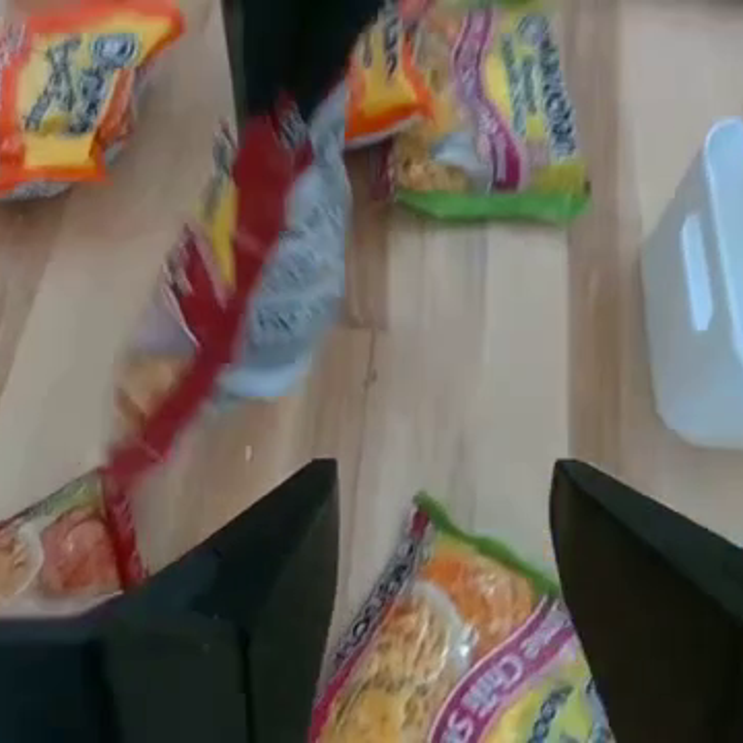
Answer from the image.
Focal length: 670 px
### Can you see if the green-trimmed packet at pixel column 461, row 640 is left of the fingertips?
No.

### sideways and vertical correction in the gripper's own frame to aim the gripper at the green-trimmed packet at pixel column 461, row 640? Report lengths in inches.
0.7 inches right; 5.1 inches down.

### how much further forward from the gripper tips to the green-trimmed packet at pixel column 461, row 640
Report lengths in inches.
About 4.2 inches.

